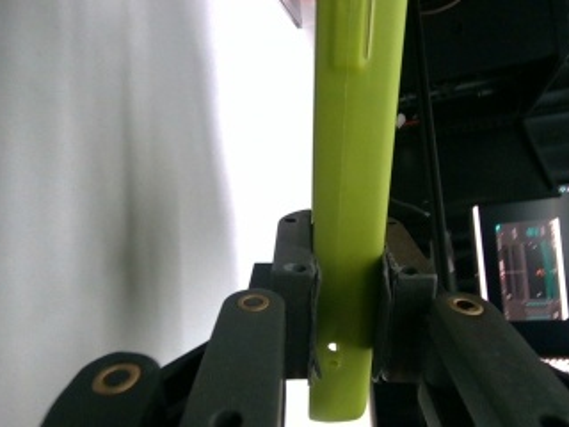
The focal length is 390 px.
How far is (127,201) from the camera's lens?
140 millimetres

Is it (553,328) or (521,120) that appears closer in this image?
(553,328)

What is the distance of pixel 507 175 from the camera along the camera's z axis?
1505 millimetres

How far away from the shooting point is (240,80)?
0.230 m

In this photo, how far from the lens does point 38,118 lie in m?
0.113

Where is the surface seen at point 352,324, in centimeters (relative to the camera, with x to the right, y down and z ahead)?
(1.6, 2.5, 8.7)

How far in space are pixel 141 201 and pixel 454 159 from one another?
1672 mm

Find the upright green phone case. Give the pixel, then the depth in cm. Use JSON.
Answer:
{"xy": [352, 161], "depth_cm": 7.6}

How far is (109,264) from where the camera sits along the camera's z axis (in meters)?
0.131

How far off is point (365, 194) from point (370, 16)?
0.108 feet

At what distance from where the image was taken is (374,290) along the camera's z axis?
0.085 m

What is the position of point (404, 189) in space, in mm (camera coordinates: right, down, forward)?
(532, -106, 1686)

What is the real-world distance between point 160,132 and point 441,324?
0.441 ft

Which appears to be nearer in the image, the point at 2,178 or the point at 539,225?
the point at 2,178

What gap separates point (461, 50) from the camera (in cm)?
135.0

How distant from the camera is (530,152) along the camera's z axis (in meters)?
1.540

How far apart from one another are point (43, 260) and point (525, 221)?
1677mm

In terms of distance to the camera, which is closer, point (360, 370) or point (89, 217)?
point (360, 370)
